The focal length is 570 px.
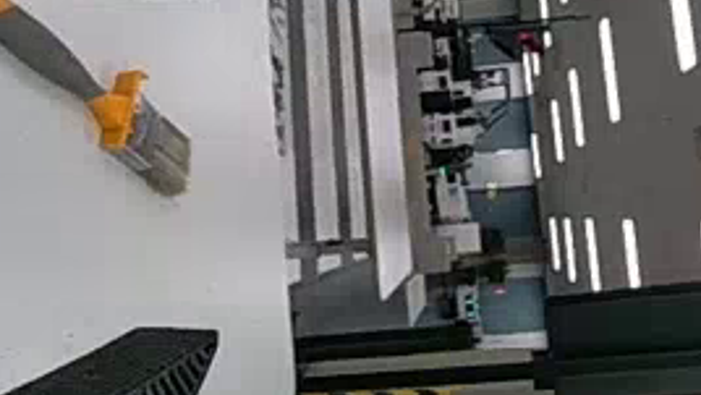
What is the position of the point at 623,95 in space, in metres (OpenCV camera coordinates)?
(3.128, -1.162, 6.091)

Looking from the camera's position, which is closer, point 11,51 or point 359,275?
point 11,51

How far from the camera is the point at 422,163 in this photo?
8.239m

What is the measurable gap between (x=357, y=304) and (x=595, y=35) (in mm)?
5174

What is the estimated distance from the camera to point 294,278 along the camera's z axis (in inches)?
120.43

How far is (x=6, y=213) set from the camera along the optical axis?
0.328 meters

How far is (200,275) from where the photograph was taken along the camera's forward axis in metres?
0.527

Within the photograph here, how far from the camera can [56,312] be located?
35.8 centimetres

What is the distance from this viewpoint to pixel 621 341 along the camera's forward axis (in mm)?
1630

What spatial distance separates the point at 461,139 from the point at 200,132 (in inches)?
386.55

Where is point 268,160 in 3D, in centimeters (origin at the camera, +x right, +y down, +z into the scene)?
(-9.7, -4.6, 70.9)

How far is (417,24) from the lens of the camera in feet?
24.567

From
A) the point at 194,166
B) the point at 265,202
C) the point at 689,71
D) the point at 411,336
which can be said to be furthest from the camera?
the point at 689,71

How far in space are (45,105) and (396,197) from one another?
1357 mm

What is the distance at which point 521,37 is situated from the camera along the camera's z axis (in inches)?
270.03

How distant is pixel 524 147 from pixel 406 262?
12.044 meters

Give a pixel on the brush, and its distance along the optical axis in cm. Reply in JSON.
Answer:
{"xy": [61, 64], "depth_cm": 35.0}

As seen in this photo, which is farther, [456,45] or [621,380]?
[456,45]
